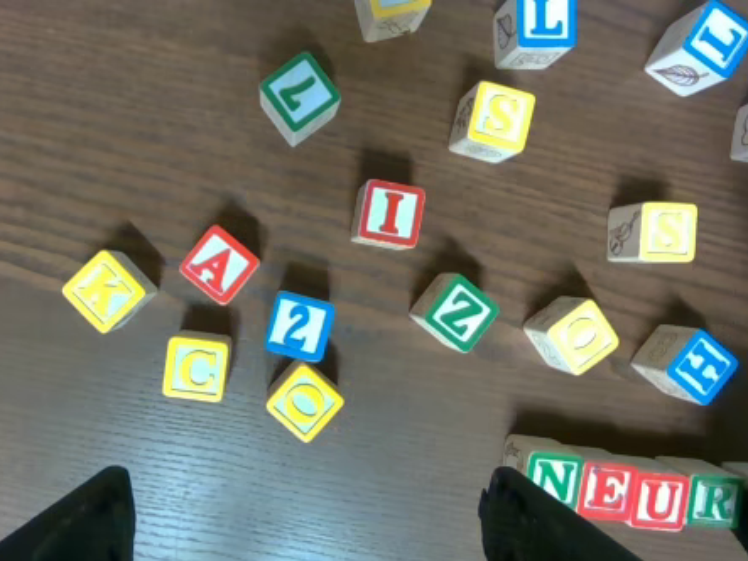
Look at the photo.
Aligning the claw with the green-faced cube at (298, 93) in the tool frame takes 0.3 cm to the left and 4.7 cm up.
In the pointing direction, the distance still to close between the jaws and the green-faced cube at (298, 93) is 21.4 cm.
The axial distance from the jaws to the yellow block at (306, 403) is 15.5 cm.
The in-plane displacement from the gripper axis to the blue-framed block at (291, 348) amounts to 0.6 cm to the left and 6.8 cm down.
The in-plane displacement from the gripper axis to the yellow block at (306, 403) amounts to 0.2 cm to the right and 9.3 cm down.
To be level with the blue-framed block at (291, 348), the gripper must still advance 16.5 cm.
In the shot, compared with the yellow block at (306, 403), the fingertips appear lower.
